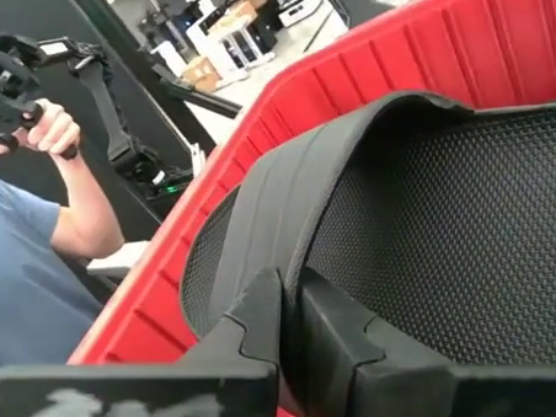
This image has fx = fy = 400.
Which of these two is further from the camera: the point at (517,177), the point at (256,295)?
the point at (517,177)
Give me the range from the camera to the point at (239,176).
36.8 cm
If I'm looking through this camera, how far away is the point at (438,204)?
15.0 cm
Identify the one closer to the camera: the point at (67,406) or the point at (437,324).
the point at (67,406)
